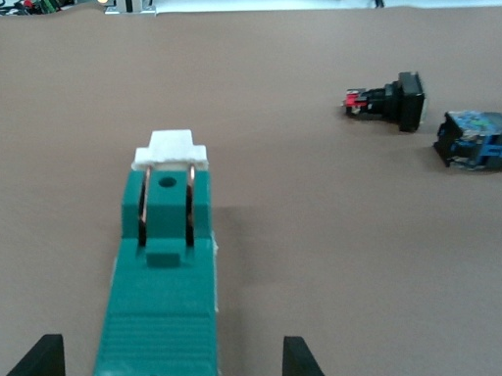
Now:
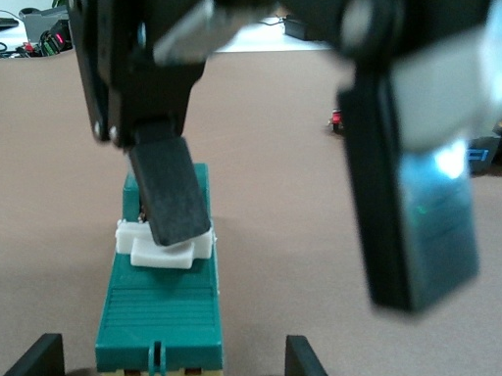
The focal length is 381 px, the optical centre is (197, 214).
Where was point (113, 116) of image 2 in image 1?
moved
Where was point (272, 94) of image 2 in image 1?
[283, 66]
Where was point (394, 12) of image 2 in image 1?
moved
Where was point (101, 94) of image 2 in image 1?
moved
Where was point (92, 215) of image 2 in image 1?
[93, 212]
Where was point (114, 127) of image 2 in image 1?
moved
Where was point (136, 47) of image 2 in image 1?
moved
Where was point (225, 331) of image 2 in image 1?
[223, 348]
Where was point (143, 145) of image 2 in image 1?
moved
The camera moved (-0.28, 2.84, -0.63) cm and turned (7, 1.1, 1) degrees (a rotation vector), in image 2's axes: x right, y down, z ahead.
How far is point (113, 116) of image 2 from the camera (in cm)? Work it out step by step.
Same point in image 1: it moved, so can't triangulate
Depth by eye ~ 13.6 cm
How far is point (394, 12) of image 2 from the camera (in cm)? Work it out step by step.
Same point in image 1: it moved, so can't triangulate
Depth by eye ~ 6.6 cm
